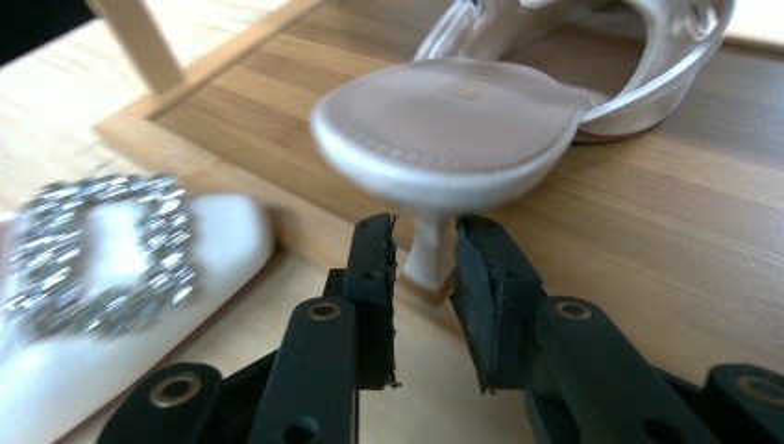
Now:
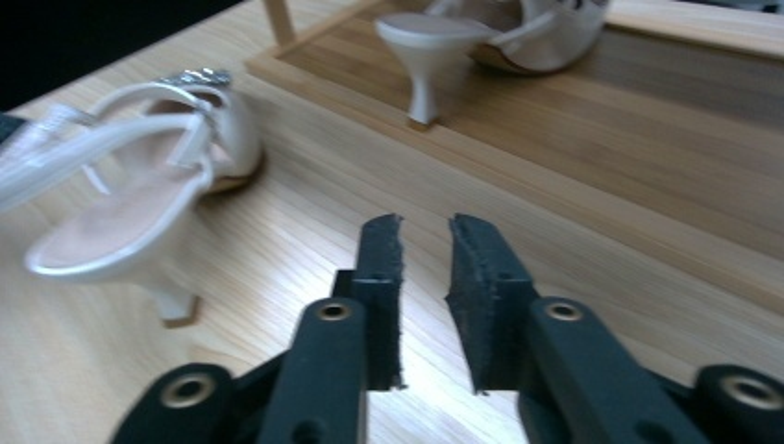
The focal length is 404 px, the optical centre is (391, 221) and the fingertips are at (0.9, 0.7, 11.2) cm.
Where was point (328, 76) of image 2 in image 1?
[240, 159]
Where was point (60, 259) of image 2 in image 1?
out of view
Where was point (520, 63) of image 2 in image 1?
[603, 132]
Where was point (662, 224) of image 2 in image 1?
out of view
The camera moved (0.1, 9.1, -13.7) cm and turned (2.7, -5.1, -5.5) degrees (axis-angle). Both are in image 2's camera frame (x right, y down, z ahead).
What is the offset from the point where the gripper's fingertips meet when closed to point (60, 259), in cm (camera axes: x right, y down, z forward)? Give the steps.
Same point in image 1: out of view, so can't triangulate
Estimated depth ≈ 14.3 cm
Right of the camera ≈ -11.9 cm
Down from the camera ≈ 1.4 cm
Offset = (right, down, depth) − fingertips = (-11.9, 1.4, 14.3) − (0.9, 0.7, 11.2) = (-12.8, 0.7, 3.1) cm
Between the fingers? no
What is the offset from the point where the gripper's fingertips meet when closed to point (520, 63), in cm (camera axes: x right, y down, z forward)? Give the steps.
Same point in image 1: (603, 132)
Lens distortion: small
Corrected for the turn = (603, 132) rotated by (-2.7, 5.1, 5.5) degrees = (656, 171)
Parallax in x = 656 − 520 = 136 px
Pixels from centre = 656 − 391 = 265 px
Depth = (focal length × move right − pixels from centre × move ahead) ÷ parallax = (404 × 0.1 − 265 × (-13.7)) ÷ 136 = (40.4 − (-3630.5)) ÷ 136 = 3670.9 ÷ 136 = 27.0 cm
Right of the camera = (x − centre x) × depth ÷ focal length = (520 − 391) × 27.0 ÷ 404 = 8.6 cm
Down from the camera = (y − centre y) × depth ÷ focal length = (63 − 221) × 27.0 ÷ 404 = -10.6 cm
Offset = (right, down, depth) − fingertips = (8.6, -10.6, 27.0) − (0.9, 0.7, 11.2) = (7.7, -11.3, 15.8) cm
Between the fingers? no
